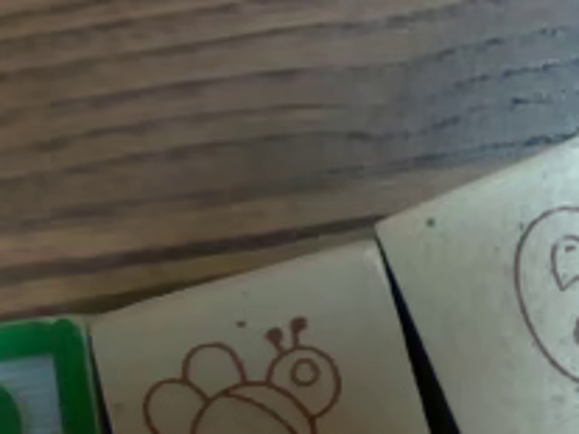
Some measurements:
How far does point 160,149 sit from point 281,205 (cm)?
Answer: 1.8 centimeters
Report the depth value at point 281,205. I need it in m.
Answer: 0.120 meters
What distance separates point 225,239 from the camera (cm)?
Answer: 12.1 centimeters
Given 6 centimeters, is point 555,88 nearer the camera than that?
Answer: no
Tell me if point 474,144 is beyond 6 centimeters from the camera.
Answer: yes
